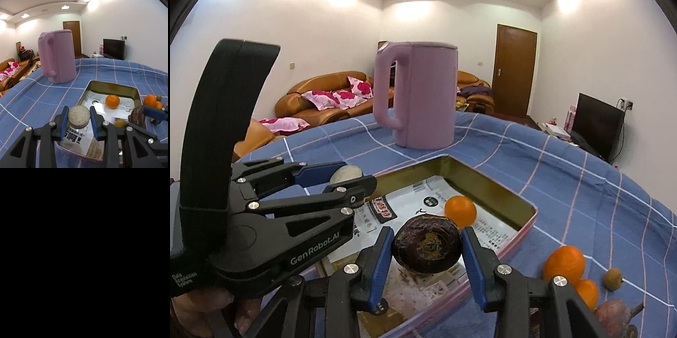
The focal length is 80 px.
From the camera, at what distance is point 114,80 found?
1.085ft

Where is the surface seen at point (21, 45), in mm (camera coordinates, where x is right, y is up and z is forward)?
(-3181, 2070, 2805)

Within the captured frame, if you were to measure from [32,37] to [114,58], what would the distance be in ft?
12.88

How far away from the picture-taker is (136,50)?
46.12 inches

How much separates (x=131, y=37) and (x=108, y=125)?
1748 mm

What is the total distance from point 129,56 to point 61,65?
63.46 inches

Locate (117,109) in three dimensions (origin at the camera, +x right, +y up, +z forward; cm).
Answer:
(9.3, -6.7, 19.5)

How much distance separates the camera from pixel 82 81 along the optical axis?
1.066 feet

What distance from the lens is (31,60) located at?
278.0 cm

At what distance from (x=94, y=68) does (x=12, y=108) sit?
394 mm

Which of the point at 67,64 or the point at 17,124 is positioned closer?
the point at 17,124

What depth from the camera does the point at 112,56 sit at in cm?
174.9

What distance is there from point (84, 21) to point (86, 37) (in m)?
0.91

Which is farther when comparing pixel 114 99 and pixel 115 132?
pixel 114 99

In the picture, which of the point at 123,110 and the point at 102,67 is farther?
the point at 102,67

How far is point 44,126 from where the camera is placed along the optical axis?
65 mm

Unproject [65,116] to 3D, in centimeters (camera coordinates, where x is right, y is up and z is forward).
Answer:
(-2.3, -4.0, 9.1)

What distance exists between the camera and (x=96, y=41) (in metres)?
2.56

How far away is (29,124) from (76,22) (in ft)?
15.18

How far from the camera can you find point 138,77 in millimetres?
332

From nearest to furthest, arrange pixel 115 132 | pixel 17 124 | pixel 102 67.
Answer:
pixel 115 132, pixel 17 124, pixel 102 67

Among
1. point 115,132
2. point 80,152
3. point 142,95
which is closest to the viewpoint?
point 115,132

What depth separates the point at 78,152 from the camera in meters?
0.10
